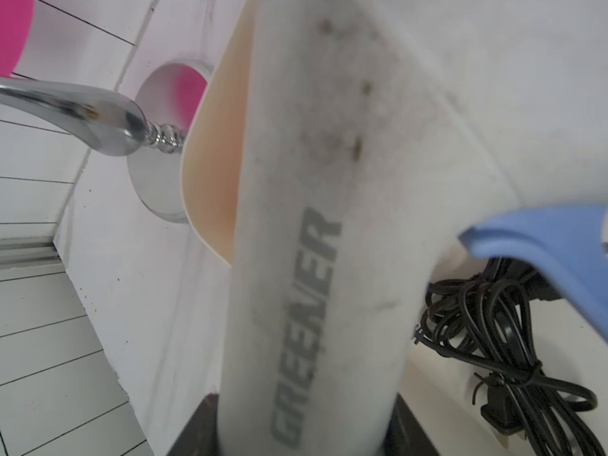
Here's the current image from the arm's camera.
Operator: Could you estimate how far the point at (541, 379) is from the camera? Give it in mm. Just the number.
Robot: 174
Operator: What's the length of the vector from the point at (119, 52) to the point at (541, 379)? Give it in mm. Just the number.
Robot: 449
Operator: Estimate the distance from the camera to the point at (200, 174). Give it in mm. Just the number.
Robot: 214
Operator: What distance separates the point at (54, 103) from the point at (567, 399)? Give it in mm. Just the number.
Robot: 341
